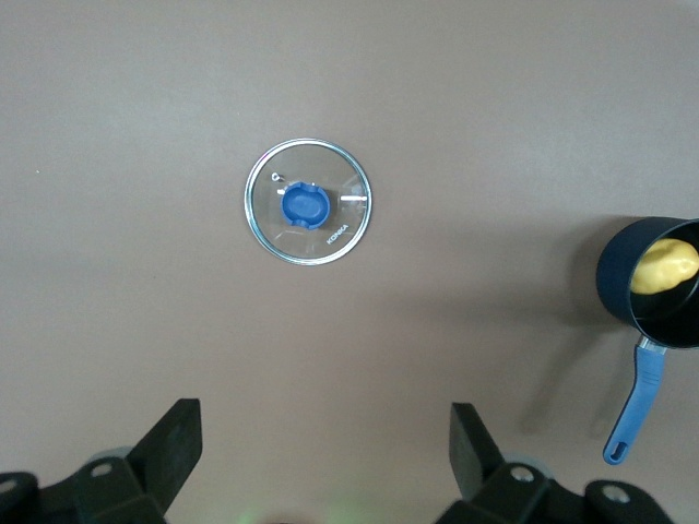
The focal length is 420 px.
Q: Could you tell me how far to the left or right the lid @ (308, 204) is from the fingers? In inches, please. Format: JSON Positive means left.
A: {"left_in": 1.8}
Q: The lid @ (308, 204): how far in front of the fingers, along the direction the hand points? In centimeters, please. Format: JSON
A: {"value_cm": 37.8}
